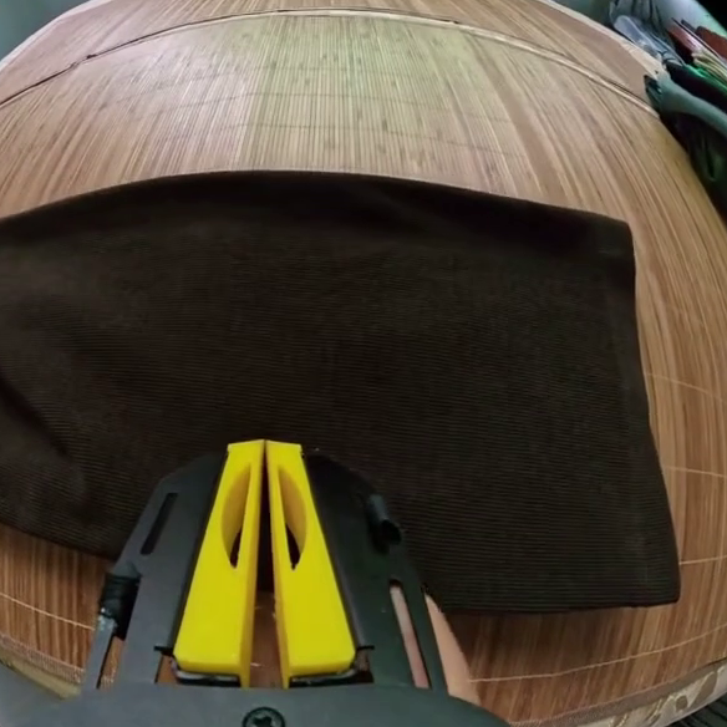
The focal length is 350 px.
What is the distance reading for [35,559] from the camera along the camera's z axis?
14.5 cm

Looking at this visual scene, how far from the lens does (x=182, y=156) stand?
0.927 ft

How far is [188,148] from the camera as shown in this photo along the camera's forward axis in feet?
0.94

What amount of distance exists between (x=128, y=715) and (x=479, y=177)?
1.270 feet

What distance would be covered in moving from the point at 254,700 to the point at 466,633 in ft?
0.64

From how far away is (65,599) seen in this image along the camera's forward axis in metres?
0.14

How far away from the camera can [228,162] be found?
281mm

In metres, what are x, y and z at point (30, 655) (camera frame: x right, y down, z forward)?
(-0.247, 0.214, 0.111)

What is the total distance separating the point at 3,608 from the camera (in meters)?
0.12

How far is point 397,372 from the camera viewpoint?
197 mm

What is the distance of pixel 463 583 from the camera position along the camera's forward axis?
160 mm

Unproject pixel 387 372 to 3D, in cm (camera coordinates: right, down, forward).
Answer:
(1.4, 0.5, 19.7)

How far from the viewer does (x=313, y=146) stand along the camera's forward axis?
0.29 meters

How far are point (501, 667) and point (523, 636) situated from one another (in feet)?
0.08

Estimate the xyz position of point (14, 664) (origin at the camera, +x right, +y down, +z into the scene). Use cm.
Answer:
(-29.3, 24.8, 11.0)

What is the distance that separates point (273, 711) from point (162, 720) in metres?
0.02
